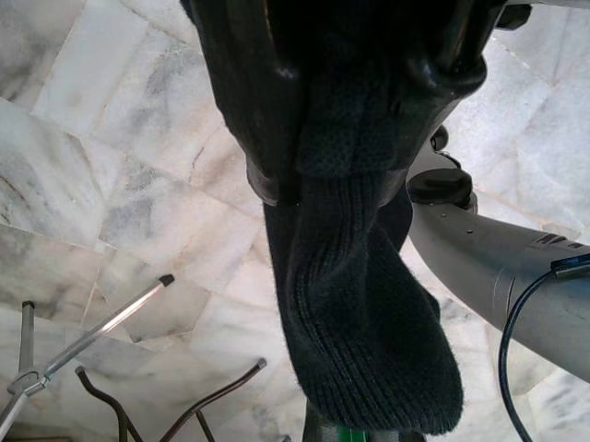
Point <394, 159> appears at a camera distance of 0.063 m.
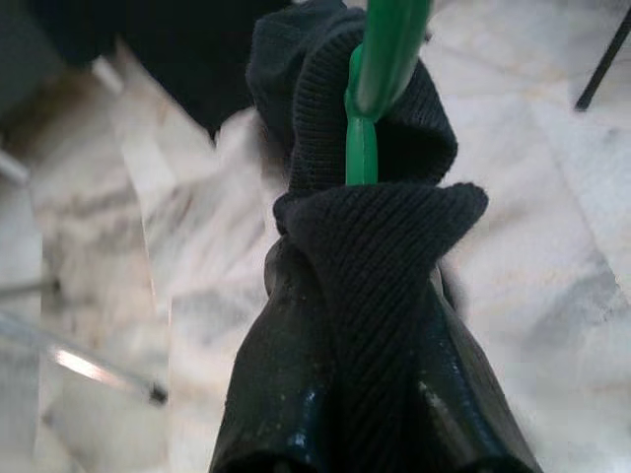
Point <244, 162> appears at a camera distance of 0.957 m.
